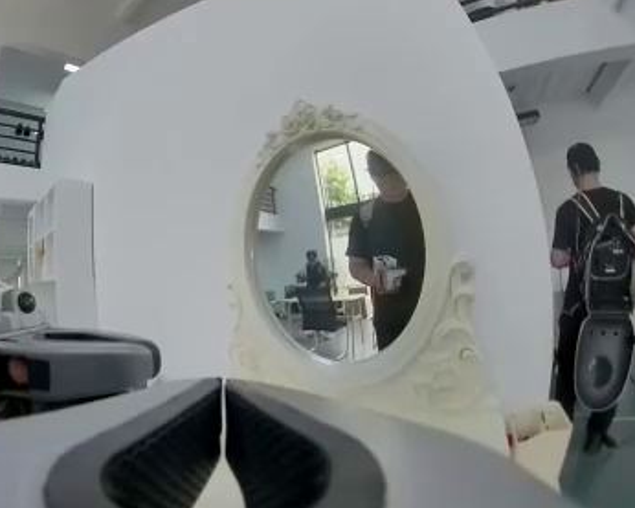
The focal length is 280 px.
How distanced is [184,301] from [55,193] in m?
1.231

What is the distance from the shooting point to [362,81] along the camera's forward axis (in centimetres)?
66.1

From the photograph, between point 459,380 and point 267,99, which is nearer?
point 459,380

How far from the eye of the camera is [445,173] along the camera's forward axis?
1.943 feet

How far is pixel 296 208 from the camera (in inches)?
29.43

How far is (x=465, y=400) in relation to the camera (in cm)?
54.6

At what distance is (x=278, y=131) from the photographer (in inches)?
28.13

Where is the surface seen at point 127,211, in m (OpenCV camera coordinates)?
(-0.921, -0.212, 1.139)

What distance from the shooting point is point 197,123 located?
36.36 inches

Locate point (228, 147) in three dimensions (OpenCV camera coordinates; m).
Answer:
(-0.283, -0.359, 0.852)

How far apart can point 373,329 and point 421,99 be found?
0.537 m

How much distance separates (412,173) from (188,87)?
958 millimetres

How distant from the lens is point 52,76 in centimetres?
257.7

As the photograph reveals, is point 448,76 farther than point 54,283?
No

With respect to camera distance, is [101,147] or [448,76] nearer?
[448,76]

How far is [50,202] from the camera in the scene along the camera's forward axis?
47.87 inches

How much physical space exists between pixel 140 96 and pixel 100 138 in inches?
20.16

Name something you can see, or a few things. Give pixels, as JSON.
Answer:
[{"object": "mirror", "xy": [342, 244]}]
